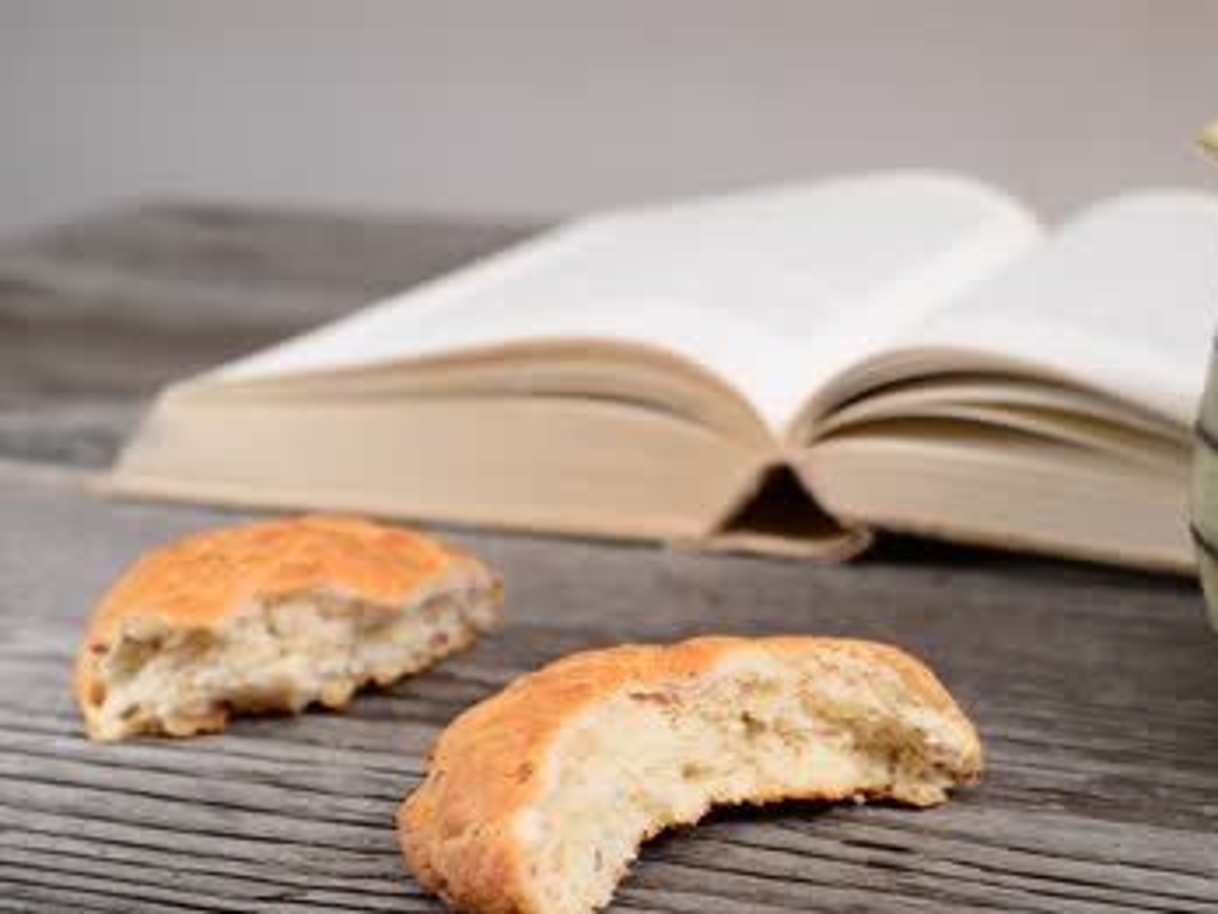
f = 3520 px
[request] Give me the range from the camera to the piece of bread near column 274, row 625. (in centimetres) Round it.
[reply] about 67 centimetres
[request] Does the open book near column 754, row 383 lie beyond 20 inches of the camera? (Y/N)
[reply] Y
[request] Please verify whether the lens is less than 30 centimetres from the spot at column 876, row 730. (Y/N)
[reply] N
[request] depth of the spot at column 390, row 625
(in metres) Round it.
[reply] about 0.69 metres
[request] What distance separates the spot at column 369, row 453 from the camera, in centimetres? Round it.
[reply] about 79 centimetres
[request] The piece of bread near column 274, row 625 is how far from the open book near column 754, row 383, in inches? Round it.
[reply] about 6 inches
